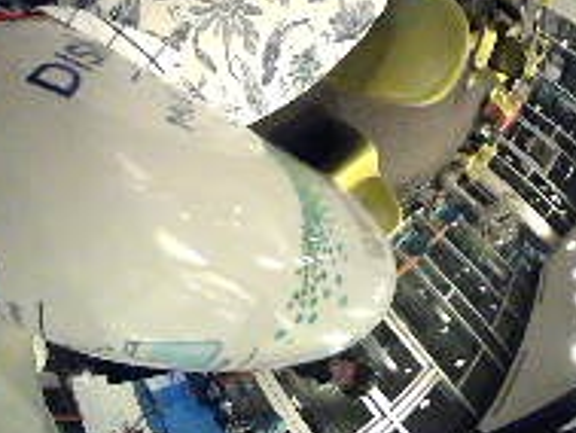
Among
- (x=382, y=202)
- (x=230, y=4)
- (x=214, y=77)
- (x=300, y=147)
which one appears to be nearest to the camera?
(x=230, y=4)

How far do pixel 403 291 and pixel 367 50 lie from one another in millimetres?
4146

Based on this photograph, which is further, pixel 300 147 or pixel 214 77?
pixel 300 147

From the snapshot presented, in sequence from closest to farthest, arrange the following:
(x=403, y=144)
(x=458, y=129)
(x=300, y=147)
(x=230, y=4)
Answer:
(x=230, y=4), (x=300, y=147), (x=403, y=144), (x=458, y=129)

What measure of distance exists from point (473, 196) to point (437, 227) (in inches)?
35.55

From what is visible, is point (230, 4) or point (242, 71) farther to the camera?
point (242, 71)

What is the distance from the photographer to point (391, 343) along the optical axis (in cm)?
350.3

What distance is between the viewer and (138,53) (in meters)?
0.195

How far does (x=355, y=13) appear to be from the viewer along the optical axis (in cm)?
30.2

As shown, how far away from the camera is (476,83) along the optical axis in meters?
2.563

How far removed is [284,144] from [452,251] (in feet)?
11.931

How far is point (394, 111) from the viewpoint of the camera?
76.85 inches

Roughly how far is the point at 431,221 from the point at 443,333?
207.5cm

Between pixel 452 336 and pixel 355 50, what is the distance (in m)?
4.754

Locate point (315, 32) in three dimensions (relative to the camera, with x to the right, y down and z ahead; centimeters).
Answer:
(5.0, -30.3, 30.2)

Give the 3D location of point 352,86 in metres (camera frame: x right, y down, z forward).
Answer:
(0.230, -0.441, 0.696)

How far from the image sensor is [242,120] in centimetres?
36.7

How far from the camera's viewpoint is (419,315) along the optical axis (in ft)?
12.030

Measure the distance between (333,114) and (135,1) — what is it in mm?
1659

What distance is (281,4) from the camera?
242 mm

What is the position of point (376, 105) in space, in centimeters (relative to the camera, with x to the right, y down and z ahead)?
(79.1, -94.4, 177.2)

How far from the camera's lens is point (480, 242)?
329.7 centimetres

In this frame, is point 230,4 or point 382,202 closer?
point 230,4
